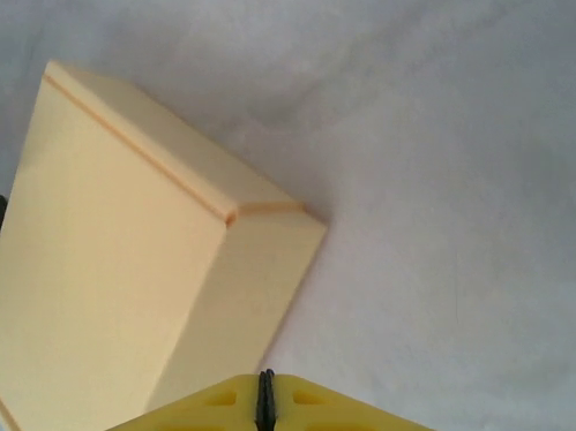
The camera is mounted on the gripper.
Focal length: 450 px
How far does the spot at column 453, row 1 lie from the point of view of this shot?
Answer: 13 centimetres
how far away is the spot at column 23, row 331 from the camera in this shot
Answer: 18 centimetres
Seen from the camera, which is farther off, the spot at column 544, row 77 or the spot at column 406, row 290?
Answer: the spot at column 406, row 290
